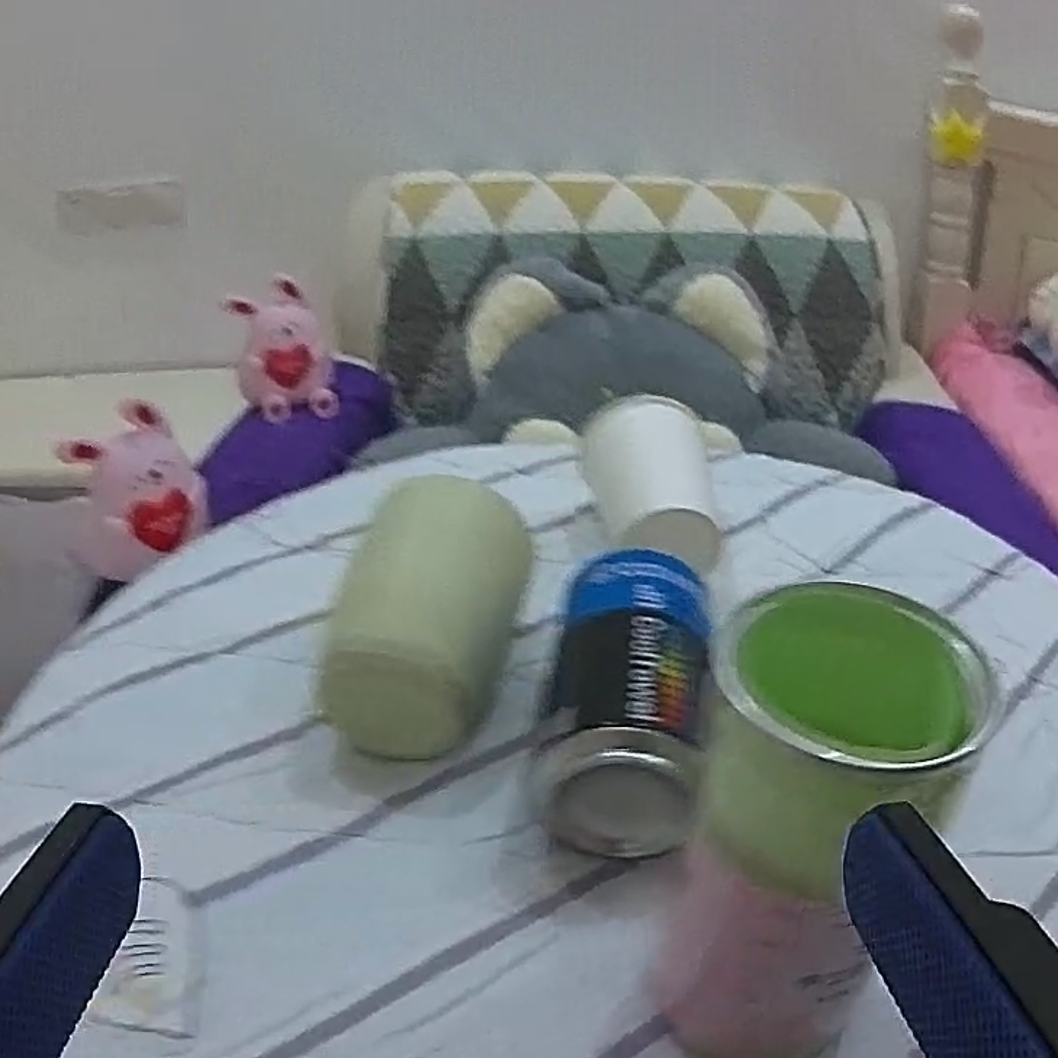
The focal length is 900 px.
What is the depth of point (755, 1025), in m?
0.21
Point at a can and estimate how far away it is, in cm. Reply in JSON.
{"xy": [614, 772], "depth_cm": 27.1}
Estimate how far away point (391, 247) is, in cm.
112.1
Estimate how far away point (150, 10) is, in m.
1.12
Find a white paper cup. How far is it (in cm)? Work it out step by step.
Position in the image: (646, 452)
Edges: (595, 498), (710, 477)
Size in the image = √((710 - 595)² + (498 - 477)²) = 117 px
Actual size ≈ 5.8 cm
Distance from the camera = focal length × actual size / size in the image = 900 × 5.8 / 117 = 44.6 cm
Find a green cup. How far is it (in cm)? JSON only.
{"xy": [855, 701], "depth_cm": 19.9}
